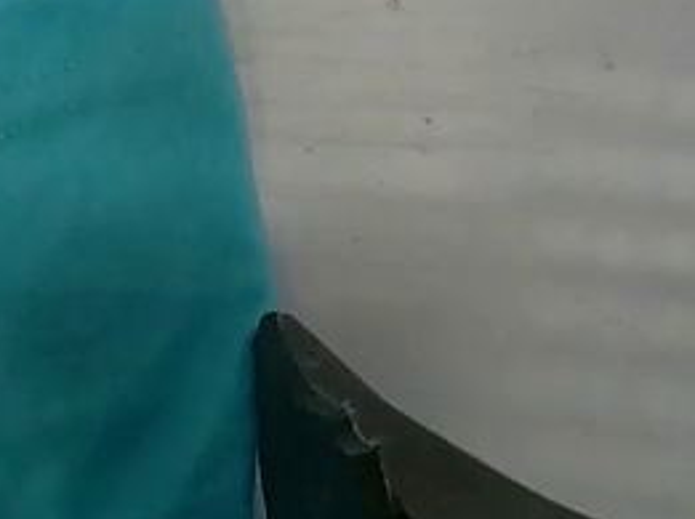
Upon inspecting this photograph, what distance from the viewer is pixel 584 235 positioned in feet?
0.51

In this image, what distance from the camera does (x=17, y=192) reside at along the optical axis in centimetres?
15.0

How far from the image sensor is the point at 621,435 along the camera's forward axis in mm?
160

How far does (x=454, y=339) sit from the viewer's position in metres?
0.16

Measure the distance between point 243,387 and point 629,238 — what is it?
5.9 centimetres

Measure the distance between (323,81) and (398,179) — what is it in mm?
18

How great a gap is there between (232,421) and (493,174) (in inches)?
2.06

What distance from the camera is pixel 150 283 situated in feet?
0.50

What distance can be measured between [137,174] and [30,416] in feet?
0.13

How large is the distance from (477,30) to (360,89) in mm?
18

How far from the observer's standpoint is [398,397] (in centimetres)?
15.8

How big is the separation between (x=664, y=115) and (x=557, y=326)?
1.30 inches

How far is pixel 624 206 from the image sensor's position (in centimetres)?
15.7

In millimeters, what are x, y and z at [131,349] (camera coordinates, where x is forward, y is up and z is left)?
(153, -14, 32)

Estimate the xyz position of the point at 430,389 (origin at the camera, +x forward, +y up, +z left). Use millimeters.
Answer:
(158, -19, -11)

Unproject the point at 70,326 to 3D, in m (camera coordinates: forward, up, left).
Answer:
(0.152, -0.010, 0.041)

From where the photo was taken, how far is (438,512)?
8.3 cm

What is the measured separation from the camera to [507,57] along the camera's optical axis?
0.15 meters
